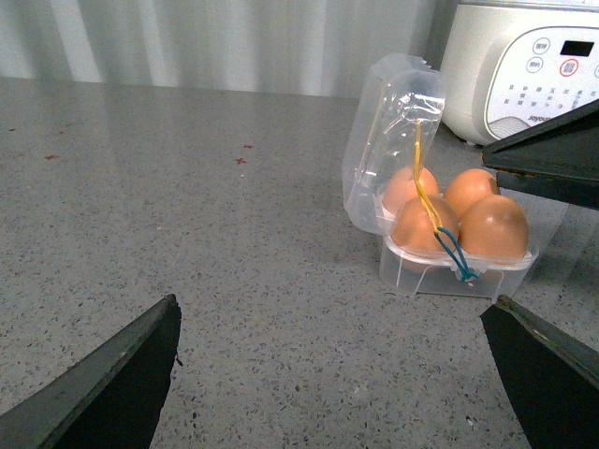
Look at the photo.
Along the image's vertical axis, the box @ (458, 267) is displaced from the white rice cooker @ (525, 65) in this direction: down.
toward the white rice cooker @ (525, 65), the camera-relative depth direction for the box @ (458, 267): farther
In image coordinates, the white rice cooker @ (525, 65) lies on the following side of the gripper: right.
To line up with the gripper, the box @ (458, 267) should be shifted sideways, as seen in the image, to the left.
